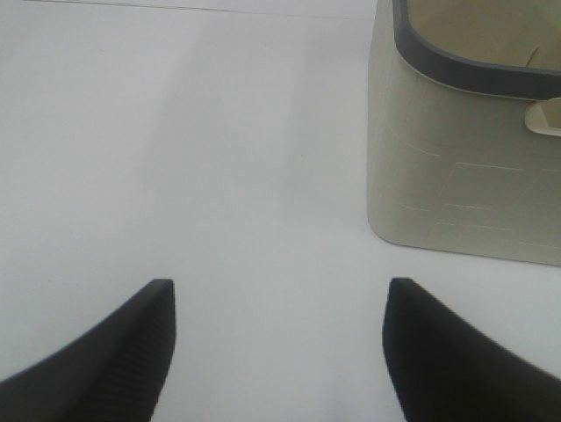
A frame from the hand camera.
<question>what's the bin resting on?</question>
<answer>a plain whitish surface</answer>
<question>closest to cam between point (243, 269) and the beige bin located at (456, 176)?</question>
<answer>That's the beige bin located at (456, 176).</answer>
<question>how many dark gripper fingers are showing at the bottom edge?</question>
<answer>two</answer>
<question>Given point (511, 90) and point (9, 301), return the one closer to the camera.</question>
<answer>Point (511, 90) is nearer the lens.</answer>
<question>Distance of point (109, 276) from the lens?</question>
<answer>I'd say 391 millimetres.</answer>
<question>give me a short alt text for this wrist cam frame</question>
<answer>A beige bin with a dark rim sits on a pale surface in front of two black gripper fingers.</answer>
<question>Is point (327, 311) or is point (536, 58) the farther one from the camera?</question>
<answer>The farther one is point (536, 58).</answer>
